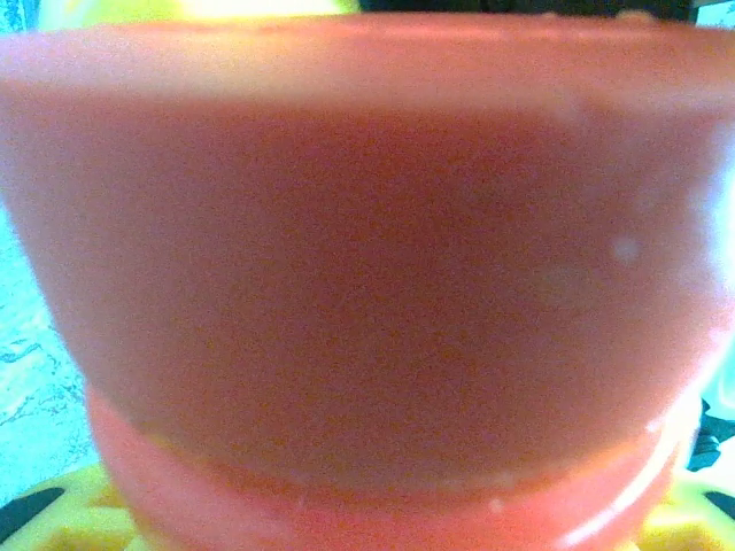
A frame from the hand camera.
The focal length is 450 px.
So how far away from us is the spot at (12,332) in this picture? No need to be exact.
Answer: 14 inches, roughly.
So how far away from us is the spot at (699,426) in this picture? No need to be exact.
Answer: 14 inches, roughly.
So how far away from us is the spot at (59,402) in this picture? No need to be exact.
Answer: 13 inches, roughly.
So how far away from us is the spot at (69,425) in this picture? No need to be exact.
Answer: 13 inches, roughly.
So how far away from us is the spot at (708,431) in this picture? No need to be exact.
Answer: 14 inches, roughly.
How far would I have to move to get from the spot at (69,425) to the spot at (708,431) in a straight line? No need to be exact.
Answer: About 19 inches, straight-line.
